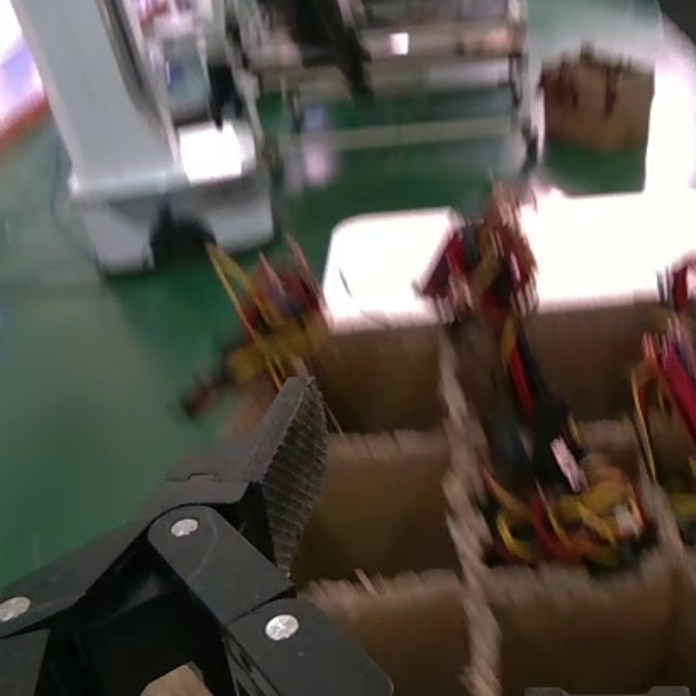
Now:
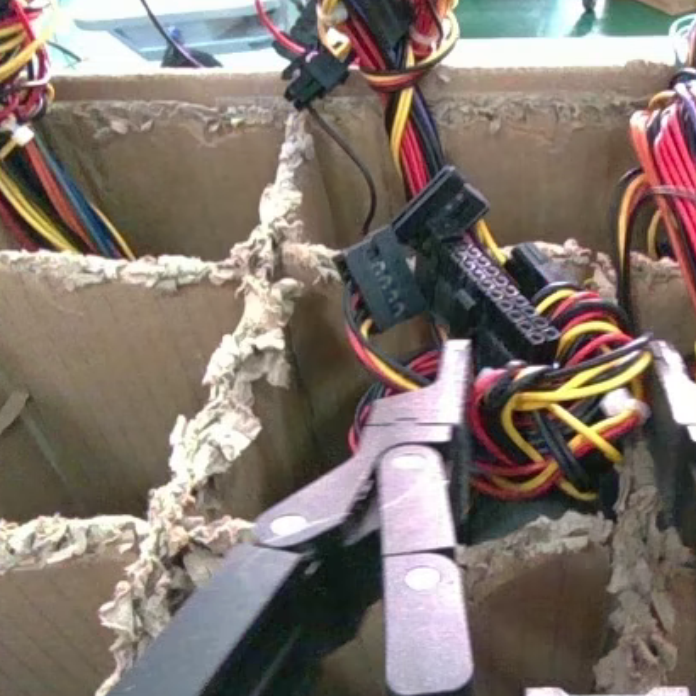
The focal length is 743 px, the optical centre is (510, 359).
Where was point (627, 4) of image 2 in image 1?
[563, 146]
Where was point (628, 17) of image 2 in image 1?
[568, 158]
